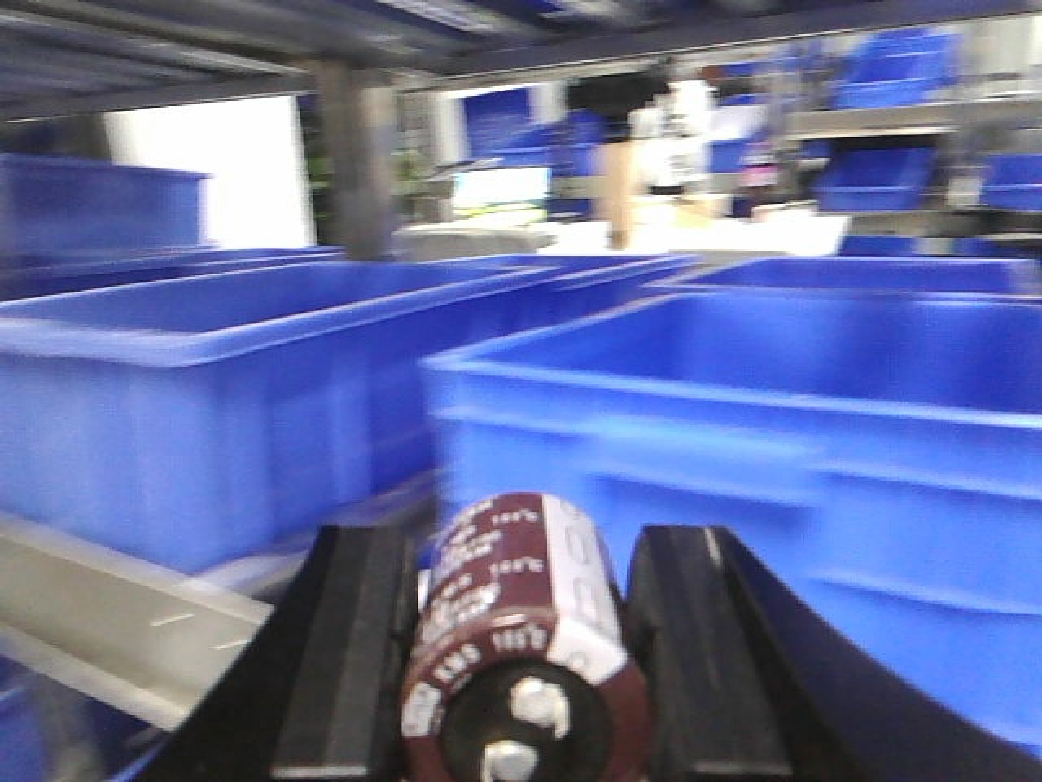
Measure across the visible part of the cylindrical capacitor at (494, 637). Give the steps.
True span ~ 2.4 cm
Edges: (417, 637), (621, 637)
Span in pixels = 621 - 417 = 204 px
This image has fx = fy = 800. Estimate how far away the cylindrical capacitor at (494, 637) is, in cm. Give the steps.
Distance = focal length * true span / span in pixels = 800 * 2.4 / 204 = 9.4 cm
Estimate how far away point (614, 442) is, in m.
0.372
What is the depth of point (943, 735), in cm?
7.0
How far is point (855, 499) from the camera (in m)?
0.328
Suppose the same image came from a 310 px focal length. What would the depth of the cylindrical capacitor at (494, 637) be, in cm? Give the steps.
Distance = focal length * true span / span in pixels = 310 * 2.4 / 204 = 3.6 cm
